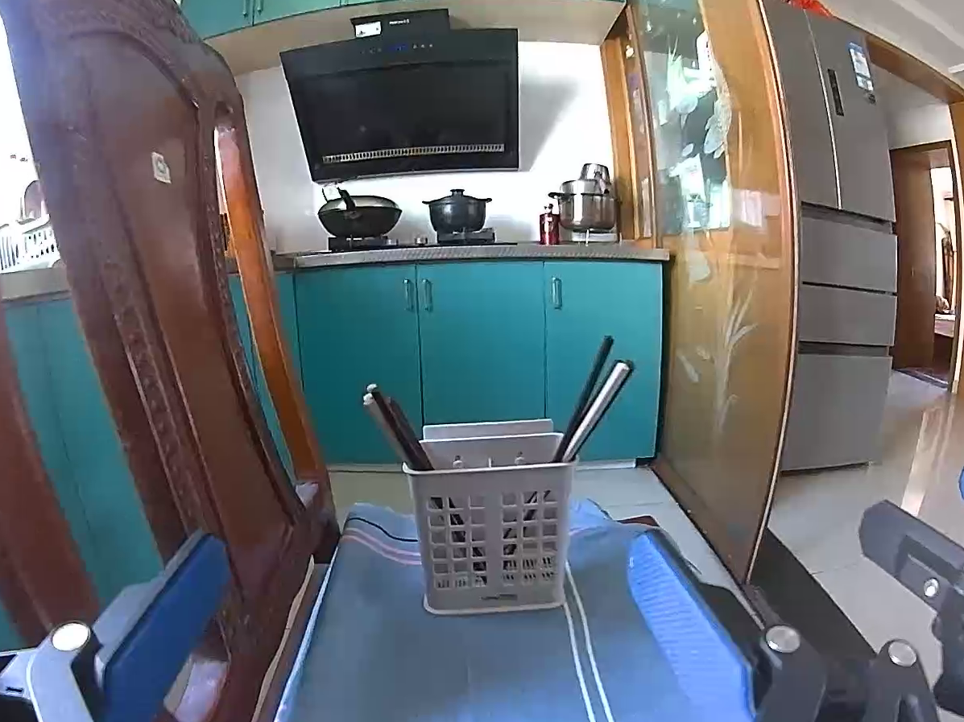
Operator: The white utensil basket at (494, 509): how wide? (in cm)
Robot: Roughly 13.2 cm
Operator: Camera distance of the white utensil basket at (494, 509)? (in cm)
Robot: Roughly 41.5 cm
